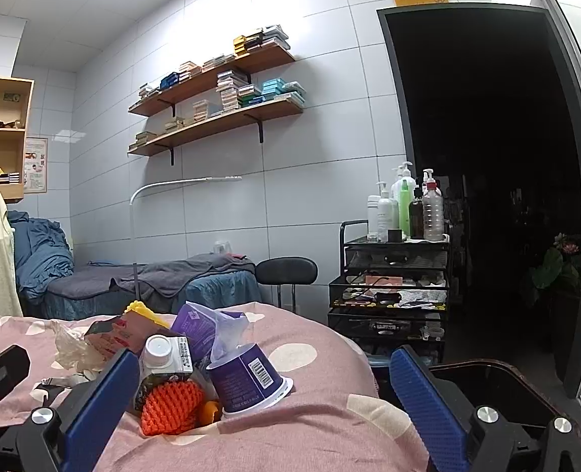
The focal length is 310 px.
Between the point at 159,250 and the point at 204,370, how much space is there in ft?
6.157

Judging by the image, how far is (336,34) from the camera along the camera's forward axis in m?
1.399

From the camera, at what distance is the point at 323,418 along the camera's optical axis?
9.48 inches

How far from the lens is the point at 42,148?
2.345 m

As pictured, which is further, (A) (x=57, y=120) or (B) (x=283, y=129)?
(A) (x=57, y=120)

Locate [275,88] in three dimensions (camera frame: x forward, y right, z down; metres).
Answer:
(1.390, -0.061, -0.712)

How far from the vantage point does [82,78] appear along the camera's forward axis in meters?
2.531

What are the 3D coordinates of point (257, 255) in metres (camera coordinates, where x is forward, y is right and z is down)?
(1.674, -0.179, 0.104)

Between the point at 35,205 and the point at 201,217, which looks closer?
the point at 201,217

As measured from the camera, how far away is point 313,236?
153.1cm

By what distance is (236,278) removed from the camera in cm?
134.4

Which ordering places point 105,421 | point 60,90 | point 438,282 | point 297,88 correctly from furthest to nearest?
point 60,90
point 297,88
point 438,282
point 105,421

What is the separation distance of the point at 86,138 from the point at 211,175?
68.74 inches

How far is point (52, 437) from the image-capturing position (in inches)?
1.97

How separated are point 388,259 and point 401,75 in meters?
0.949

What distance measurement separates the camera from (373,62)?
1.335 meters

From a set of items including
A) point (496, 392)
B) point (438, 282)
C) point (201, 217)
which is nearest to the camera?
point (496, 392)

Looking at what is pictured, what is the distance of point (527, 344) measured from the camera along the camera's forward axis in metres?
1.791

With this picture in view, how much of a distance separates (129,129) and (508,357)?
10.845ft

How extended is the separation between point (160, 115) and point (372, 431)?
7.420 ft

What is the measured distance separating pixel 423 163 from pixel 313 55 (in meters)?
0.795

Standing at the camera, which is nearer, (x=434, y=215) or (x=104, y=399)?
(x=104, y=399)

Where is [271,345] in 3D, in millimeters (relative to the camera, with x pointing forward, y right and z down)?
(437, -26, 159)
